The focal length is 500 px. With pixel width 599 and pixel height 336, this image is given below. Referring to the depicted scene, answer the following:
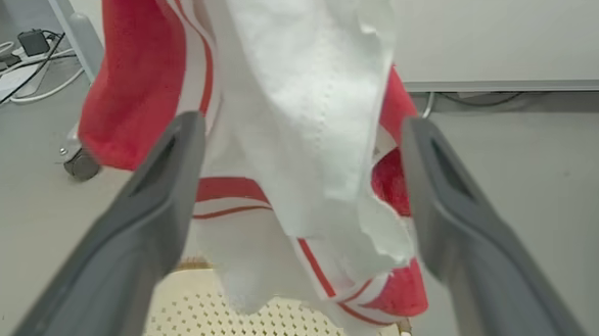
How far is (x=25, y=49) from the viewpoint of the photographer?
4.270ft

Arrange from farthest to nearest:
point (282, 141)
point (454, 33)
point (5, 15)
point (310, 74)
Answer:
point (5, 15) → point (454, 33) → point (282, 141) → point (310, 74)

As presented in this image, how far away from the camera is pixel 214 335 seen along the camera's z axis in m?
0.603

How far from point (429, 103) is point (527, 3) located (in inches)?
9.87

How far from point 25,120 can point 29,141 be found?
94 millimetres

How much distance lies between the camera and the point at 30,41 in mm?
1301

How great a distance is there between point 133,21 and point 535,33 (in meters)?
0.701

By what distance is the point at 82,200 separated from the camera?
890mm

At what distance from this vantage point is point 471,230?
7.6cm

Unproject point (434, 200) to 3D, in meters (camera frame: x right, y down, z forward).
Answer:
(0.022, 0.005, 0.083)

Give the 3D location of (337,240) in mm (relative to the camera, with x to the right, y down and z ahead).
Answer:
(10, 19, 139)

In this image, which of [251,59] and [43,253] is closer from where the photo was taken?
[251,59]

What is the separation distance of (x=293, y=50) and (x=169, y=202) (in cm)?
4.3

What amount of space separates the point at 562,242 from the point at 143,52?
64.7 cm

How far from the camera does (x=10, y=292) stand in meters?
0.773

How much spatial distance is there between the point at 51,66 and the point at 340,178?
1.363 meters

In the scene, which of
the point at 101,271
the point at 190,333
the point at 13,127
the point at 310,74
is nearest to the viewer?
the point at 101,271

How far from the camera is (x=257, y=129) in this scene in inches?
5.29

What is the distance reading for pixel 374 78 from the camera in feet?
0.342

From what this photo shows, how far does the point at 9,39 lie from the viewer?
1.513m

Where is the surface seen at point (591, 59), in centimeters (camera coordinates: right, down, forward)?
(43.2, -15.9, 71.2)

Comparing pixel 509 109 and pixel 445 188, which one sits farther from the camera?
pixel 509 109

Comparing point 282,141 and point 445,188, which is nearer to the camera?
point 445,188
